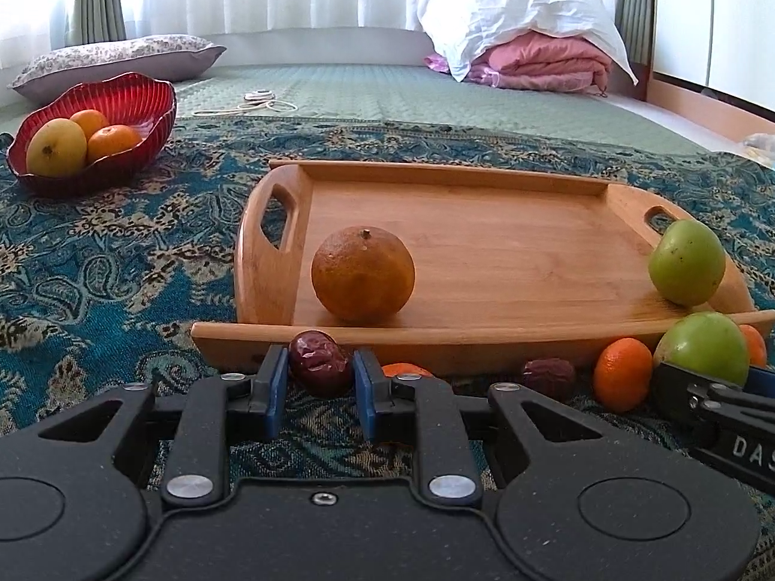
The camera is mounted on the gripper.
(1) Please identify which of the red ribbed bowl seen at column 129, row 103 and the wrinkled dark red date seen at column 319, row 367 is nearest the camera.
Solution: wrinkled dark red date
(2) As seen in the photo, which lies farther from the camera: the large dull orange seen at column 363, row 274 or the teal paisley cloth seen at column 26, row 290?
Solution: teal paisley cloth
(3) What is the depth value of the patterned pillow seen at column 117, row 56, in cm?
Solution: 116.5
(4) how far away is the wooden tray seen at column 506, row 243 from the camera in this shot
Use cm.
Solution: 31.5
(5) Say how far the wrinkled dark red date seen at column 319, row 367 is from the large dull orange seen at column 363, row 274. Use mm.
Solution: 79
